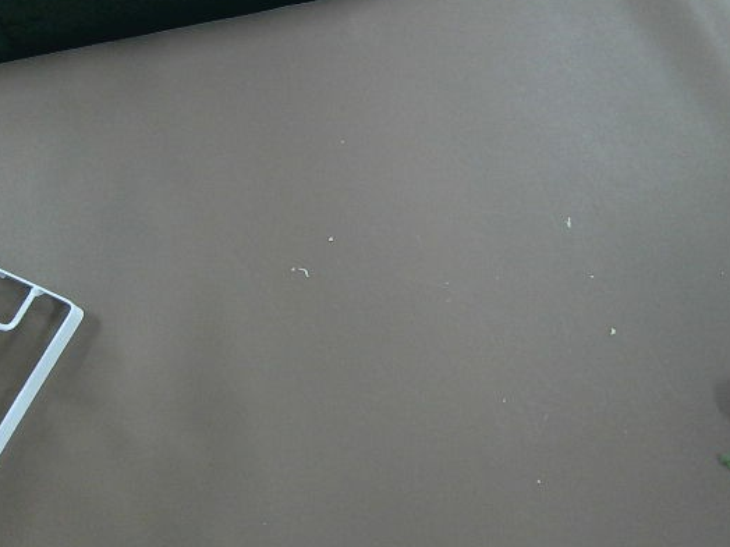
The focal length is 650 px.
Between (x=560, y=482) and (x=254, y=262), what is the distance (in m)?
0.21

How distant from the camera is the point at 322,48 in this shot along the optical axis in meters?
0.43

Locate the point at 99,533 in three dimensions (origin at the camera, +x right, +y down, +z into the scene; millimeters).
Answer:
(-136, 133, 333)

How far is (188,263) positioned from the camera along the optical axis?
0.38 metres

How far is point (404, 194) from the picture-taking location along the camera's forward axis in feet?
1.31

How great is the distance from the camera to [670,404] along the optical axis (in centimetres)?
36.0

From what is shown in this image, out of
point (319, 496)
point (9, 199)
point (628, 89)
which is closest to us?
point (319, 496)

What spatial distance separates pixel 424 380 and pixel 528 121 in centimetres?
18.3

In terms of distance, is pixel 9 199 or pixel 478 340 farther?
pixel 9 199

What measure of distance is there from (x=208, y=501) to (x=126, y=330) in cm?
10.6

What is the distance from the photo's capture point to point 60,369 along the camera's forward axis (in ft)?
1.18

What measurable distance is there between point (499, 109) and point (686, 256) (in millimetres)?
147

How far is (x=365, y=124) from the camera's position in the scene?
1.362 feet

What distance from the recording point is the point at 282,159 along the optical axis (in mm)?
406

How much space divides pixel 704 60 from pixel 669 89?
0.04m

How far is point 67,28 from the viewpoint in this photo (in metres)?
0.42

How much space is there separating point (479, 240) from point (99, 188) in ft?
0.77

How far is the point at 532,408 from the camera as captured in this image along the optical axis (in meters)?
0.36

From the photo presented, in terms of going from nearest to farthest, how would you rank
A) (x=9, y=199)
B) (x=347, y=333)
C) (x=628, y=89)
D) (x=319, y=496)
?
(x=319, y=496) → (x=347, y=333) → (x=9, y=199) → (x=628, y=89)

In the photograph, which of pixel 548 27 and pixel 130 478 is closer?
pixel 130 478

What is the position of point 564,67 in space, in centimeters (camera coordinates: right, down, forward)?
(13.4, -13.8, 43.3)

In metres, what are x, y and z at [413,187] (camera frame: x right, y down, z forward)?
(0.030, -0.054, 0.401)

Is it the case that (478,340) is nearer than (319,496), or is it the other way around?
(319,496)
